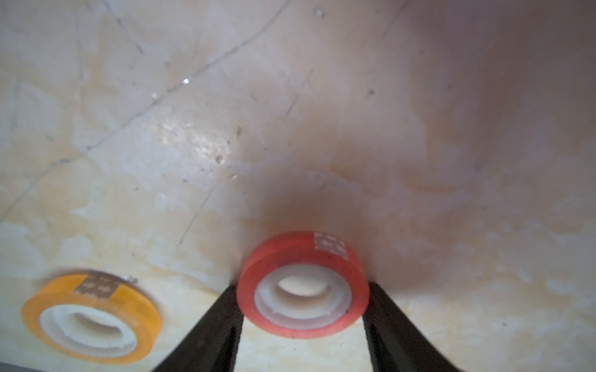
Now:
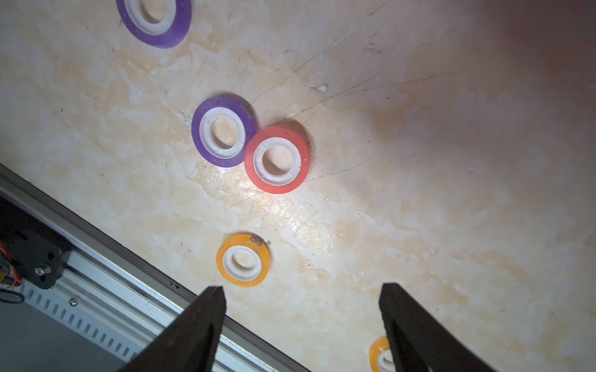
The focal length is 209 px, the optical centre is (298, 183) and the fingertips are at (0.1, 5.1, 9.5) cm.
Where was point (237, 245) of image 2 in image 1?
[60, 305]
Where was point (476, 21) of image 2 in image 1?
out of view
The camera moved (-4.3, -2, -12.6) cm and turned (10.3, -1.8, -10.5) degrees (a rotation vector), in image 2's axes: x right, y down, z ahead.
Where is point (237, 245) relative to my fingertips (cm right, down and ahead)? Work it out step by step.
In image 1: (60, 305)
Lens distortion: small
With the camera's turn undone = (60, 305) rotated by (-10.3, 1.8, 10.5) degrees = (27, 304)
Parallax in x = 27 - 237 = -210 px
Pixels from centre = 27 - 298 = -271 px
Depth = (focal length * move right - pixels from centre * move ahead) / parallax = (209 * (-4.3) - (-271) * (-12.6)) / (-210) = (-898.7 - 3414.6) / (-210) = -4313.3 / (-210) = 20.5 cm
Right of the camera ~ -6.0 cm
Down from the camera ~ 5.7 cm
Offset = (right, down, depth) - fingertips = (-6.0, 5.7, 20.5) - (0.1, 5.1, 9.5) = (-6.1, 0.6, 11.0) cm
Would the fingertips close on that exact spot? no
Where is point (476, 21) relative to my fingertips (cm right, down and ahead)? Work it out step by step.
In image 1: out of view, so can't triangulate
Depth by eye ~ 15.1 cm
Right of the camera ~ 12.9 cm
Down from the camera ~ -11.0 cm
Offset = (right, down, depth) - fingertips = (12.9, -11.0, 15.1) - (0.1, 5.1, 9.5) = (12.8, -16.1, 5.6) cm
Would the fingertips close on that exact spot? no
